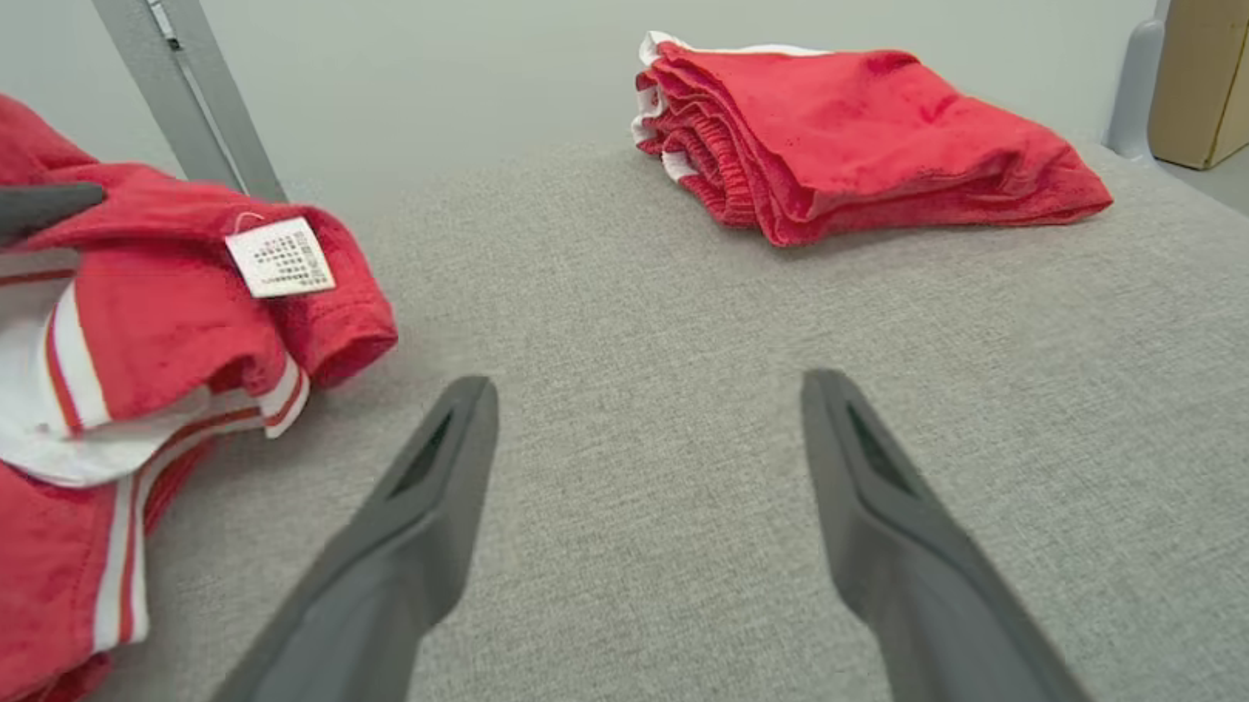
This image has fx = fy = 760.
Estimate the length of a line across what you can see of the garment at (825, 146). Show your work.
Real size ≈ 21.5 cm
Opposite edges: (634, 132), (1086, 167)
Apparent size = √((1086 − 634)² + (167 − 132)²) = 453 px
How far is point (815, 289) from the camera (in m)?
0.296
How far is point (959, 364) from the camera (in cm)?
25.4
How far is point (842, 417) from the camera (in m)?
0.097
